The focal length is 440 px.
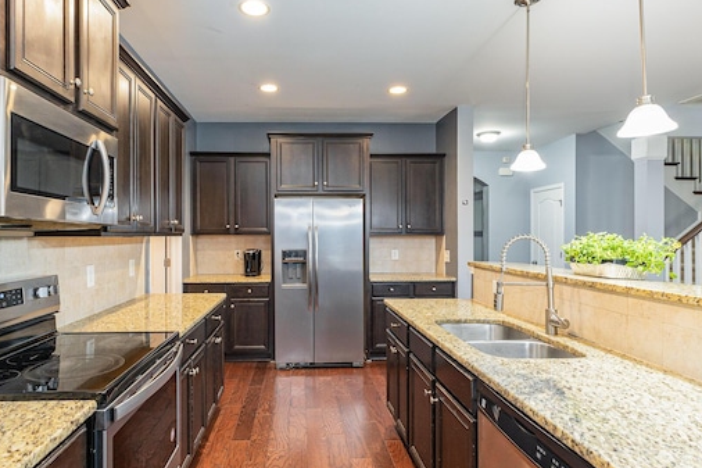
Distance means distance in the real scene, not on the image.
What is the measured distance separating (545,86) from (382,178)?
5.83ft

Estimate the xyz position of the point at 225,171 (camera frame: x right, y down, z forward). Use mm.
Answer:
(-1382, -684, 4663)

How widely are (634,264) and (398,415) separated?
61.2 inches

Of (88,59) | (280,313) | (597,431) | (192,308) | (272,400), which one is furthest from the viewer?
(280,313)

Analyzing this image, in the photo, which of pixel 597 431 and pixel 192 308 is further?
pixel 192 308

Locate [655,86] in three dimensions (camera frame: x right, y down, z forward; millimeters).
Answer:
(2685, -1308, 4115)

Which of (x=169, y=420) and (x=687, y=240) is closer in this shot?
(x=169, y=420)

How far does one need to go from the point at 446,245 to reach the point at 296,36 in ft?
9.44

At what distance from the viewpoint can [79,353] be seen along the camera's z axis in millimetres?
1615

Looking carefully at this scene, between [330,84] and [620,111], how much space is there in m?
3.25

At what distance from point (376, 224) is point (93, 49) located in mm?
3611

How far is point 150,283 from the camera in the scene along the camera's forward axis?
357 centimetres

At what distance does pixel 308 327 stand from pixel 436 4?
3.01 metres

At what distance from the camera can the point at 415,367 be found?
2361 millimetres

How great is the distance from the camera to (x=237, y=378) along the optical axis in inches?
156

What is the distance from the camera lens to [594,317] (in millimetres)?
1980

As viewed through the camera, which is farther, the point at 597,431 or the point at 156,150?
the point at 156,150

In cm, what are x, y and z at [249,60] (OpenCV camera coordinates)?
(-77, -129, 319)

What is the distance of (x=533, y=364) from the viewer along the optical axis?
5.32ft

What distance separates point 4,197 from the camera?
1.10 m

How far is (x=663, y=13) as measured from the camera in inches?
108

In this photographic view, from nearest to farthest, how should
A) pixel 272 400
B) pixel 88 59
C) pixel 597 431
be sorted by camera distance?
pixel 597 431, pixel 88 59, pixel 272 400

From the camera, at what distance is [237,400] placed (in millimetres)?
3441
